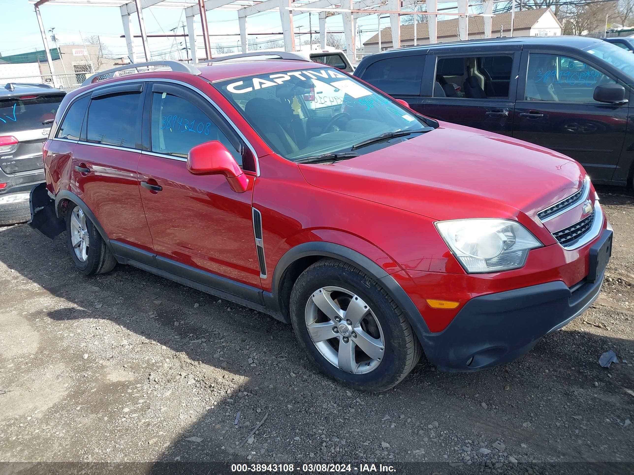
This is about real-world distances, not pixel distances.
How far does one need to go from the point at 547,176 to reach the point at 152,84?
2800 mm

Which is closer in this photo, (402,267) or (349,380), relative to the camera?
(402,267)

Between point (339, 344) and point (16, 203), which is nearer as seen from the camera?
point (339, 344)

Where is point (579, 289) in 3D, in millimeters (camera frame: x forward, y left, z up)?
(2529, -1330, -265)

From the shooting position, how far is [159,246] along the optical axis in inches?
150

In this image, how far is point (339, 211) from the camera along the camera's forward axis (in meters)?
2.59

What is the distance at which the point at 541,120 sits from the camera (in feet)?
18.3

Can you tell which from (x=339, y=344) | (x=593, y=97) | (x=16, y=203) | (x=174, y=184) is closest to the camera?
(x=339, y=344)

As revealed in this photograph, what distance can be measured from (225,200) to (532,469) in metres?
2.18

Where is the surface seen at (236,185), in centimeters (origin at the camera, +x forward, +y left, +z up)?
(298, 48, 31)

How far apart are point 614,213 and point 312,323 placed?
3.93m

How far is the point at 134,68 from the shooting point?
4.72 meters

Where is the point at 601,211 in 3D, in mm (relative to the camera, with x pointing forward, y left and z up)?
(3023, -1723, 156)

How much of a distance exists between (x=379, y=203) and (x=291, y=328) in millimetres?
1537

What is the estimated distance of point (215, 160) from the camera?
9.24 feet

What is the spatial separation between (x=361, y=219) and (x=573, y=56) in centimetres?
431

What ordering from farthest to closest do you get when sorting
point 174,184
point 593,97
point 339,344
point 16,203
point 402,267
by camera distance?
point 16,203 → point 593,97 → point 174,184 → point 339,344 → point 402,267

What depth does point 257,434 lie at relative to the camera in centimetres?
263

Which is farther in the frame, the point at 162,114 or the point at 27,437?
the point at 162,114

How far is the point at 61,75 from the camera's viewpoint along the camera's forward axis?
19.0 meters

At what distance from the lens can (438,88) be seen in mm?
6293

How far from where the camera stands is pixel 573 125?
17.7 ft

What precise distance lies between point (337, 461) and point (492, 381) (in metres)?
1.05
